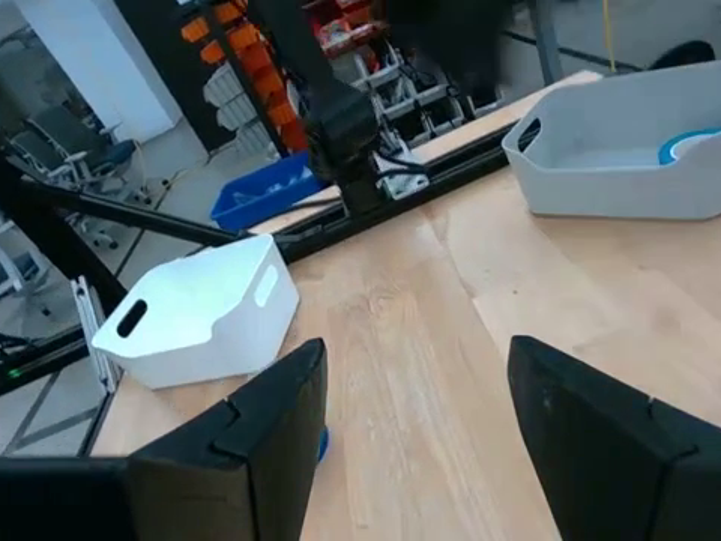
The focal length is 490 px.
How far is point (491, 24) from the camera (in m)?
0.30
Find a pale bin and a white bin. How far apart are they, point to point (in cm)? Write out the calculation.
Pale bin: at (639, 151), depth ≈ 51.1 cm
White bin: at (196, 316), depth ≈ 59.0 cm
Offset across the image ≈ 52.7 cm
Depth offset = 59.0 - 51.1 = 7.9 cm
Straight-line distance = √(offset across the image² + depth offset²) = √(52.7² + 7.9²) = 53.3 cm
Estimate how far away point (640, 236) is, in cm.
41.9
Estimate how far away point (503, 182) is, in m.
0.58
